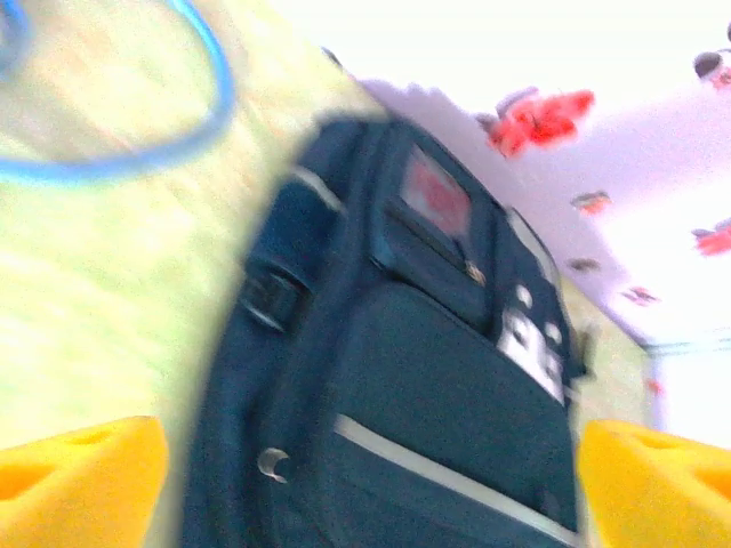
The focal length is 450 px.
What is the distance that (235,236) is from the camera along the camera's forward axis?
336 mm

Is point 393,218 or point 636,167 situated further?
point 636,167

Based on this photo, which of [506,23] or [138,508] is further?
[506,23]

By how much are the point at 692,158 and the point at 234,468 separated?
53.1 centimetres

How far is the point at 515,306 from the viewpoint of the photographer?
0.39 m

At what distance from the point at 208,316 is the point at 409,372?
142 millimetres

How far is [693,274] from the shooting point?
0.64 meters

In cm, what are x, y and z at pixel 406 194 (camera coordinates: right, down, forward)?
(3.2, -6.2, 35.2)

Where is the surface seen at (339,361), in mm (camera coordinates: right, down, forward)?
(-14, 49, 252)

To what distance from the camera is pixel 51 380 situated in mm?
242

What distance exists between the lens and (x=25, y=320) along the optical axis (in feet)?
0.79

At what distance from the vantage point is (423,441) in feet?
0.89

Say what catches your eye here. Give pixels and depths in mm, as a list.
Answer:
- student bag (434, 388): 290 mm

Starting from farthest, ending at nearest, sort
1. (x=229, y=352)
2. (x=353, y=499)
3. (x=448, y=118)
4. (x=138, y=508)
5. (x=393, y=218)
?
1. (x=448, y=118)
2. (x=393, y=218)
3. (x=229, y=352)
4. (x=353, y=499)
5. (x=138, y=508)

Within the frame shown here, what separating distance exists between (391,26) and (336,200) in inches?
7.82

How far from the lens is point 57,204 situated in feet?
0.86

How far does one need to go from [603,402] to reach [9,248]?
736mm

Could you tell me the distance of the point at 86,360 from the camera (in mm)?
254
